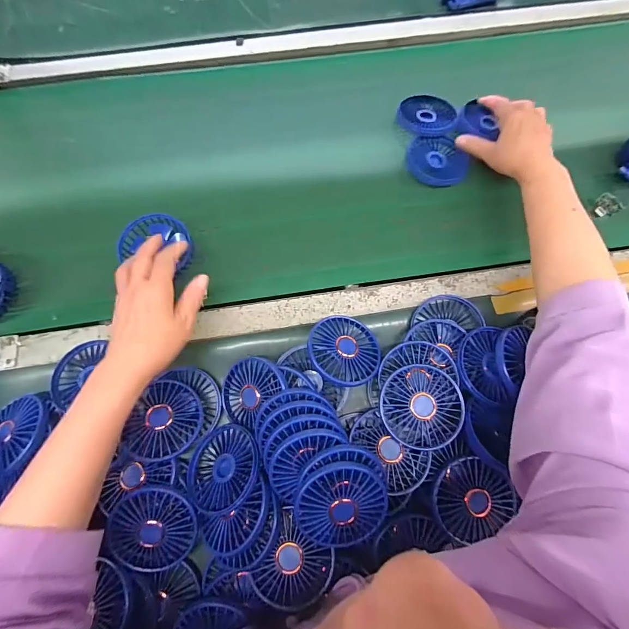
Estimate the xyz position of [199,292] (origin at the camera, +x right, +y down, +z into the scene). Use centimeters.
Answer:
(-12.3, -2.3, 38.2)

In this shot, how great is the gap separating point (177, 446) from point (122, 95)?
22.12 inches

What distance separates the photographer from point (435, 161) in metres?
0.509

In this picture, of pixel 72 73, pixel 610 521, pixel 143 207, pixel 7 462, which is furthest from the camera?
pixel 72 73

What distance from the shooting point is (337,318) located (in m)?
0.433

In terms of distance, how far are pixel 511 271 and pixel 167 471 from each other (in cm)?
47.3

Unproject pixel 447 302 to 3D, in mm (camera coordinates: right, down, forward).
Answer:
(166, -15, 447)

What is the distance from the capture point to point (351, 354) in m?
0.421

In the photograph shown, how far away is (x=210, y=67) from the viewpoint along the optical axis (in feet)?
1.953

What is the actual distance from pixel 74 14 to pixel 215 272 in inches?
19.89

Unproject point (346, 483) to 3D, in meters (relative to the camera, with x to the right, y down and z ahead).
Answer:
(0.030, 0.157, 0.334)

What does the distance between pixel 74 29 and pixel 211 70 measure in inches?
8.75

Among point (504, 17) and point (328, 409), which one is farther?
point (504, 17)

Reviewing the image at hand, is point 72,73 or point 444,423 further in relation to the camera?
point 72,73

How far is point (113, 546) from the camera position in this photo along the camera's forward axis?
356 millimetres

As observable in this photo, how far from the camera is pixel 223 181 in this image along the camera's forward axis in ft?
1.963

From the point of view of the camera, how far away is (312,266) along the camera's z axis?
538 mm

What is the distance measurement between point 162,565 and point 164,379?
190 mm

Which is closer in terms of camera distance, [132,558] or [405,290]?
[132,558]

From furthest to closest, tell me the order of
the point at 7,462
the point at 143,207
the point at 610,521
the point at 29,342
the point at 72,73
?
1. the point at 72,73
2. the point at 143,207
3. the point at 29,342
4. the point at 7,462
5. the point at 610,521

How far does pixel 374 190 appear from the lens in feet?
1.853

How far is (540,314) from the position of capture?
375 millimetres

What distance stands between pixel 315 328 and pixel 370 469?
0.526 ft
